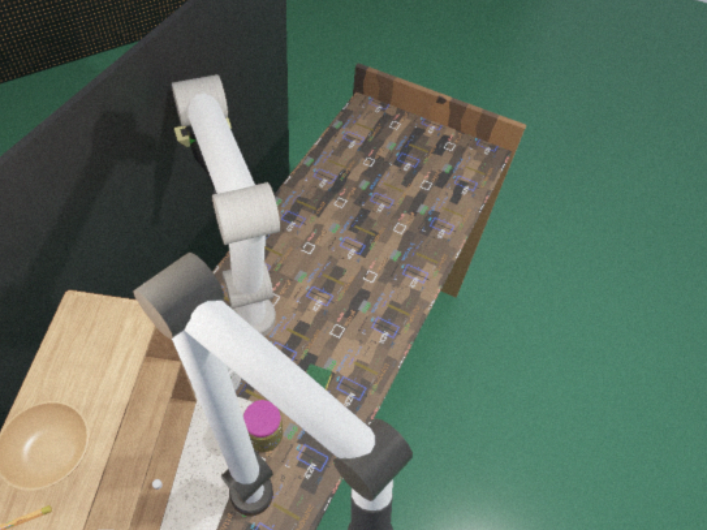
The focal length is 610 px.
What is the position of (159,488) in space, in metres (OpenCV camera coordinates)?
(-0.426, 0.492, 1.303)

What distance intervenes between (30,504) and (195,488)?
0.492 m

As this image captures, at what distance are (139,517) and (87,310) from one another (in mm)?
506

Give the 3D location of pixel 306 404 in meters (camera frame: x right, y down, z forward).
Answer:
(-0.058, 0.172, 0.744)

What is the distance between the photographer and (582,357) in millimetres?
2605

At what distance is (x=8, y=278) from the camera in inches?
53.08

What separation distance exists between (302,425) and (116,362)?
1.367ft

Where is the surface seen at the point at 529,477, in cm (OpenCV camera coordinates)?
(66.1, 79.9, 229.0)

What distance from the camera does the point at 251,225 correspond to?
1054 mm

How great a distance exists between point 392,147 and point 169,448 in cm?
114.9

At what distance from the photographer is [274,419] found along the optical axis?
131.0cm

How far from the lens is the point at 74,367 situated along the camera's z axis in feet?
3.249

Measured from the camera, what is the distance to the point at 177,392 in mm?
1389

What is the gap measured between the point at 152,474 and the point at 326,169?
1.025m

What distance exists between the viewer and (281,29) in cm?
205.8

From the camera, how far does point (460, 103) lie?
6.467 feet

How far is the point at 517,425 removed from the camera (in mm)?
2406
